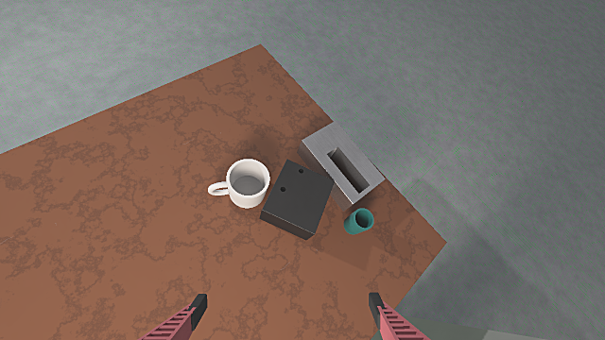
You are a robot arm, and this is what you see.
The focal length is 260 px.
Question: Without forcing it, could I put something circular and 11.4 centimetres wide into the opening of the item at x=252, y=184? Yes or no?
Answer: No

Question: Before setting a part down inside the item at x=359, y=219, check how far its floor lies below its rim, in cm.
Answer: 5.3 centimetres

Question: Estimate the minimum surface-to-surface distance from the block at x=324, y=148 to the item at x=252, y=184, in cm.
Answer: 9.8 centimetres

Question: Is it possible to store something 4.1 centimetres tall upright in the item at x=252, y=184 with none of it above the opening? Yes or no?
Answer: Yes

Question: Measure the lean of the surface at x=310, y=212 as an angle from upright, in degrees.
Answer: 90°

